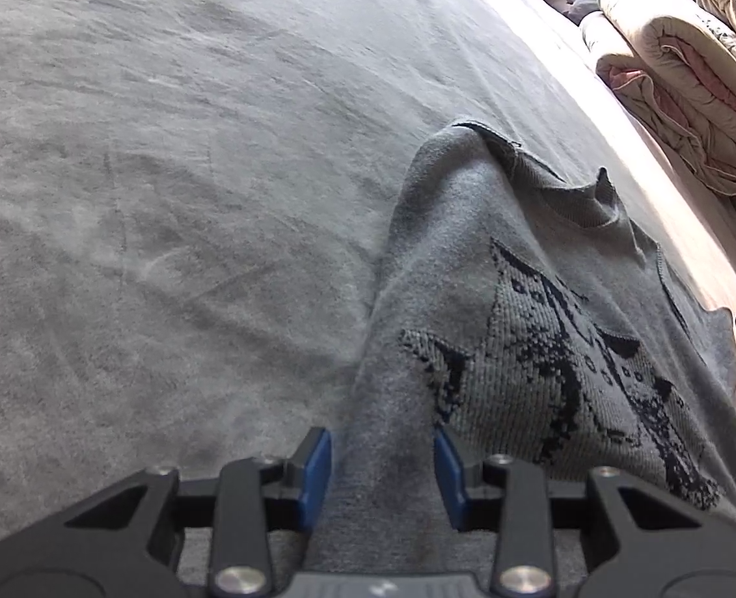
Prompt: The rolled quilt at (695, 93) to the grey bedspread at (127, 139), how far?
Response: approximately 1.079 m

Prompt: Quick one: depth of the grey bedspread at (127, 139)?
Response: approximately 0.193 m

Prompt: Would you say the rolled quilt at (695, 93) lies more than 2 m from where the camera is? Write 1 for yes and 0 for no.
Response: 0

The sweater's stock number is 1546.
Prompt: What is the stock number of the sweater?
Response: 1546

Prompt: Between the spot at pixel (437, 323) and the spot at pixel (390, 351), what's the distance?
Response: approximately 0.024 m

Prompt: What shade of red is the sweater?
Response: It isn't red; it's grey.

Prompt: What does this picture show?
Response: A grey knitted sweater with a dark design lies on a grey cloth surface below an open gripper, with folded, padded bedding in the upper right corner.

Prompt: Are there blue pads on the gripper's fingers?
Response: Yes, on both fingers.

